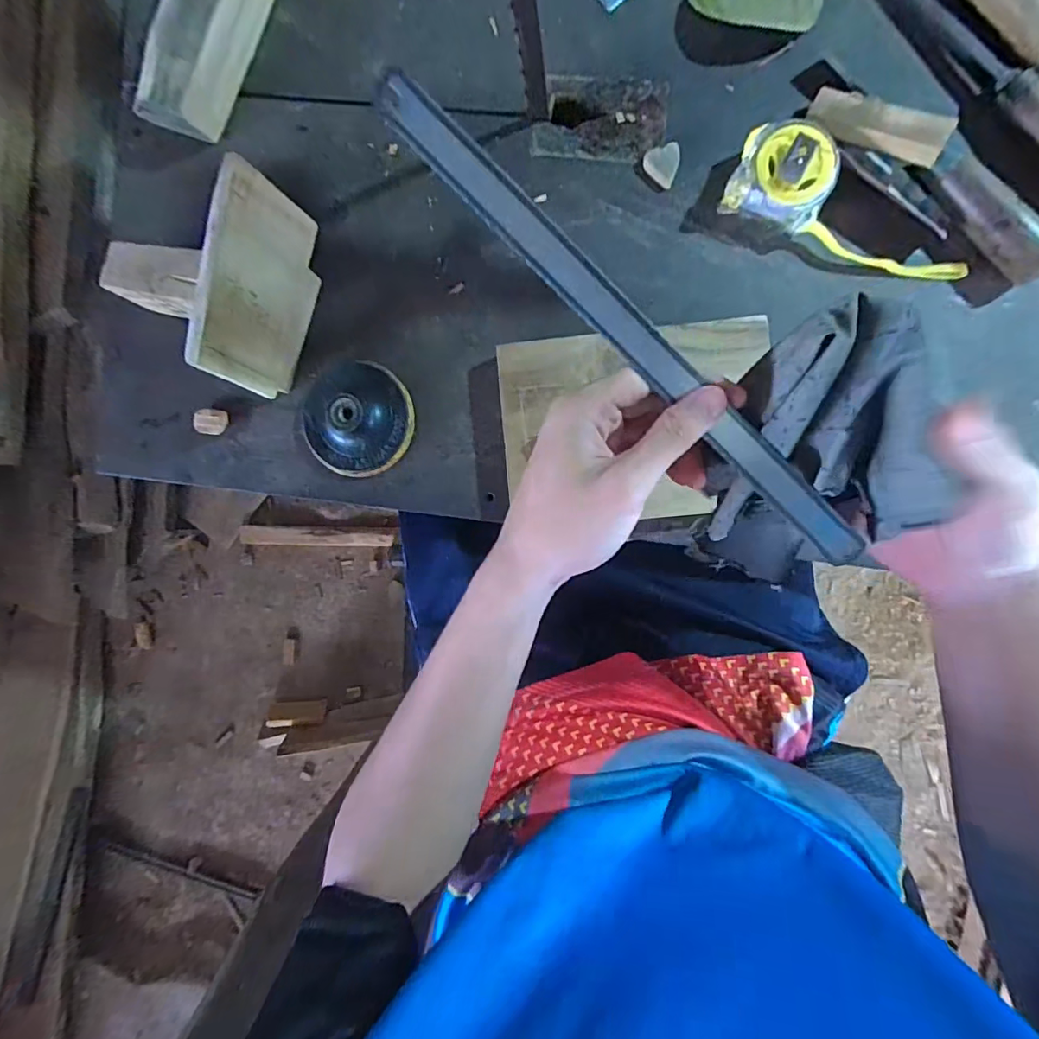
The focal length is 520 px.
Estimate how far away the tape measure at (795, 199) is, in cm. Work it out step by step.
Opposite edges: (733, 170), (969, 271)
Physical size ≈ 19.2 cm
Size in the image = √((969 - 733)² + (271 - 170)²) = 257 px
Depth = focal length × physical size / size in the image = 520 × 19.2 / 257 = 38.8 cm
